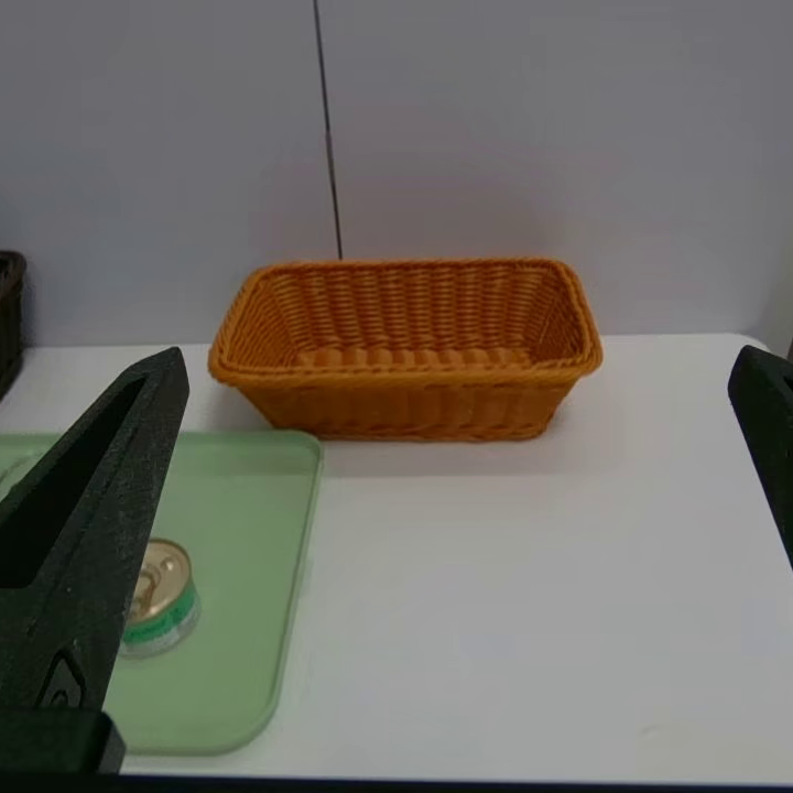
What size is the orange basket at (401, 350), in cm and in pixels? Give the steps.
Physical size ~ 28.9 cm
Edge pixels: (212, 349), (600, 349)
Size in the image = 600 - 212 = 388 px
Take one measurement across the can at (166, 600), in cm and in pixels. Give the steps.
Physical size ~ 6.4 cm
Edge pixels: (153, 654), (180, 546)
Size in the image = sqrt((180 - 153)**2 + (654 - 546)**2) = 111 px
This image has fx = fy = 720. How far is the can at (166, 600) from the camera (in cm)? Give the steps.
Distance from the camera = focal length * physical size / size in the image = 720 * 6.4 / 111 = 41.5 cm
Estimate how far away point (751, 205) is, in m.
0.63
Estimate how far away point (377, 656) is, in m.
0.42
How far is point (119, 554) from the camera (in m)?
0.09
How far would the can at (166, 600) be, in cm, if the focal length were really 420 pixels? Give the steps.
Distance from the camera = focal length * physical size / size in the image = 420 * 6.4 / 111 = 24.2 cm
